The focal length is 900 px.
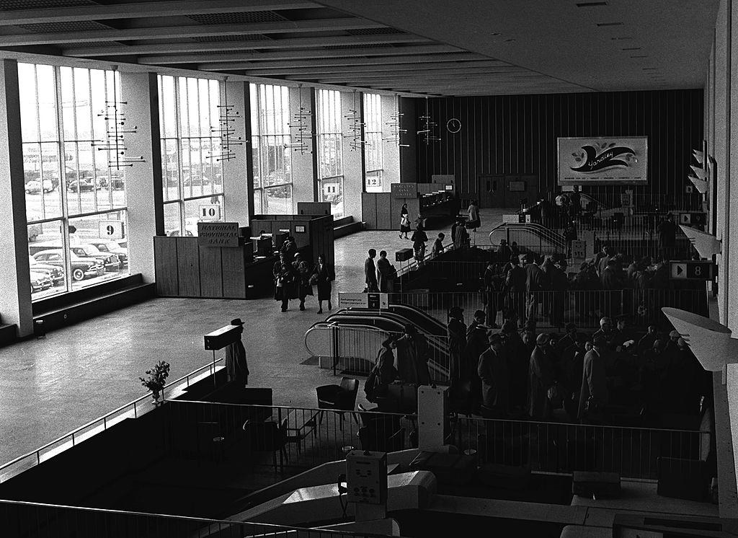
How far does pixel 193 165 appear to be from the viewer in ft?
105

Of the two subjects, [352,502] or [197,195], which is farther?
[197,195]

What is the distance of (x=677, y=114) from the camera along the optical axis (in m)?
48.0

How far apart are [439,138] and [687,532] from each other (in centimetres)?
4495

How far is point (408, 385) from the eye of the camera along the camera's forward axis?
14984 mm

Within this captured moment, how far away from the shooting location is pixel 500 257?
2662cm

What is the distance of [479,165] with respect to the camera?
52312 mm

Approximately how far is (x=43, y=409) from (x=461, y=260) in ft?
48.1

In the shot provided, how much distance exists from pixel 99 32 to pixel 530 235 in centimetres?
1957

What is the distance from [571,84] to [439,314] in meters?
15.2

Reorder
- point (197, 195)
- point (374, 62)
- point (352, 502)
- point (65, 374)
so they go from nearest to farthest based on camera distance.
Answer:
point (352, 502), point (65, 374), point (374, 62), point (197, 195)

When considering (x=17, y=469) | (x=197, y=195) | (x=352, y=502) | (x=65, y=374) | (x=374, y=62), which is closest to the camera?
(x=352, y=502)

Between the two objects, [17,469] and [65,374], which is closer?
[17,469]

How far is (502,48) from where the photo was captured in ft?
56.0

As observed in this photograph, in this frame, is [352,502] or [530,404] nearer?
[352,502]

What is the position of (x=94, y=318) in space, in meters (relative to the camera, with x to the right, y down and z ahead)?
(-7.44, 1.34, 24.38)

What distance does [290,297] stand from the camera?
81.0 ft

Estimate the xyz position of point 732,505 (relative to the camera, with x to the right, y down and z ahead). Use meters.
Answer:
(3.76, 2.45, 9.32)

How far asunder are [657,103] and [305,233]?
26.8 meters

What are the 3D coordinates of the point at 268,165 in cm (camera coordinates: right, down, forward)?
(-426, -438, 3816)

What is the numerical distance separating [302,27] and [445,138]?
37.2m

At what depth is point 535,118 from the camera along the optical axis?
5091 cm

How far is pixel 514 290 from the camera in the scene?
21.5 m
